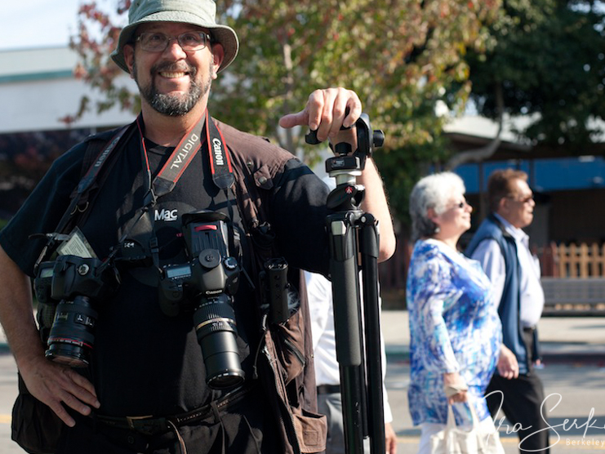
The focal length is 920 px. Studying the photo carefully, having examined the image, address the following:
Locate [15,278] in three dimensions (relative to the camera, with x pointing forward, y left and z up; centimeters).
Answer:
(274, 85, -15)

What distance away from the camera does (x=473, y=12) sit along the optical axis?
14236mm

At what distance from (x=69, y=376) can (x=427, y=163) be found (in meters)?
17.0

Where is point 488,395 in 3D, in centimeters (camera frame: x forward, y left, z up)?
(522, -105, -95)

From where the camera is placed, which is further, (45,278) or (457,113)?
(457,113)

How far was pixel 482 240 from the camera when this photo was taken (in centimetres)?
533

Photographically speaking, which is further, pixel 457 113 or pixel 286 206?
pixel 457 113

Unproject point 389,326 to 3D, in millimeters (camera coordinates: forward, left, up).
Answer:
(15086, -1417, -1623)

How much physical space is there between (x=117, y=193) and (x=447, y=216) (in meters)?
2.46

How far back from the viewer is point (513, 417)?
17.0 feet

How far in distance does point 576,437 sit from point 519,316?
2.27 meters

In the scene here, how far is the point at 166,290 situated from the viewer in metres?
2.34

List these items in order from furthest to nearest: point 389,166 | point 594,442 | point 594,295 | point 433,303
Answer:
point 389,166 → point 594,295 → point 594,442 → point 433,303

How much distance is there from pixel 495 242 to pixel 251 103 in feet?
28.4

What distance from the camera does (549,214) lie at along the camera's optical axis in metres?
31.0

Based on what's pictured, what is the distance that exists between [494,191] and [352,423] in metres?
3.71

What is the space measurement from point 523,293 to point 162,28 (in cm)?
330

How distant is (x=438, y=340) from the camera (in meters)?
4.42

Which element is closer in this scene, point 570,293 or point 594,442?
point 594,442

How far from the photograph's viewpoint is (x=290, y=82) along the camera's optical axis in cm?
1332

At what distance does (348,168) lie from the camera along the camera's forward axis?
2.28m

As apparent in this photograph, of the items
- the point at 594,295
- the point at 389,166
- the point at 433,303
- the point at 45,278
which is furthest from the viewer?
the point at 389,166

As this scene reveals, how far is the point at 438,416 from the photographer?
4478 mm
